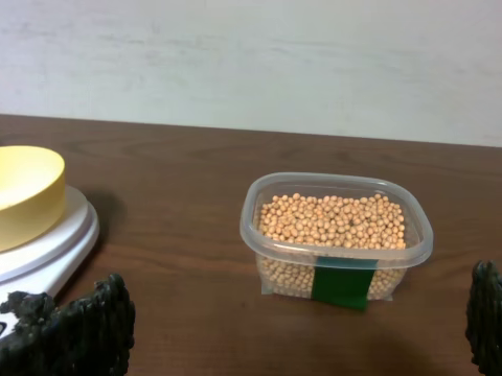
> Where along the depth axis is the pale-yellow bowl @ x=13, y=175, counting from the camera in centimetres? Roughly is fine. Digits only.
33
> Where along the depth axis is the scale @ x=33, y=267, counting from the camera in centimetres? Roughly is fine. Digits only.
27
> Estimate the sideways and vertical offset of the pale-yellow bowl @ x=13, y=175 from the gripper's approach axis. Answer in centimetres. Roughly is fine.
28 to the left and 6 down
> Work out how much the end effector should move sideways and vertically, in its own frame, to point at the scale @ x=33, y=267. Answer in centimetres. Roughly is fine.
21 to the left and 10 down
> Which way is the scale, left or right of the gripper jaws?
left
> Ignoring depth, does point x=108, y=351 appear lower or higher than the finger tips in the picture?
lower
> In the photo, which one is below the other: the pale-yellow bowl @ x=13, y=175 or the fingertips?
the fingertips
